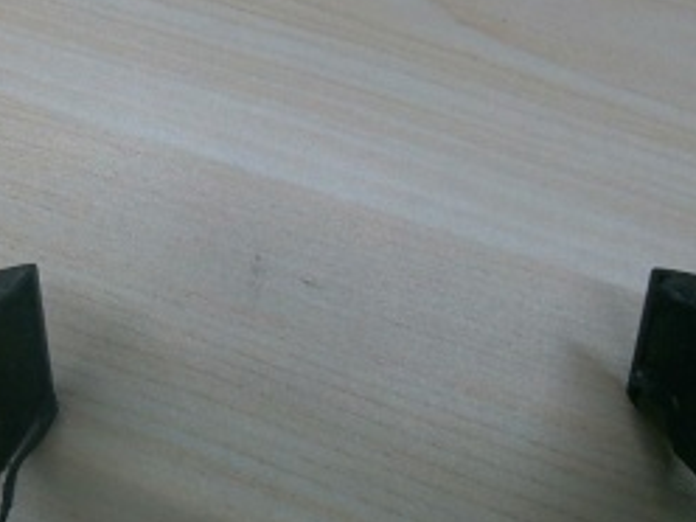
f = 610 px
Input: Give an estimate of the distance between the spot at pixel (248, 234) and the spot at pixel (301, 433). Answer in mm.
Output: 36 mm
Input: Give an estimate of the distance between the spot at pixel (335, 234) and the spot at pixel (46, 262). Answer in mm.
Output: 52 mm
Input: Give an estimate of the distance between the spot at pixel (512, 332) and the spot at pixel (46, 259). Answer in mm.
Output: 82 mm
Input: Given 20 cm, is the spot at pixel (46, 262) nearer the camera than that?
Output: yes
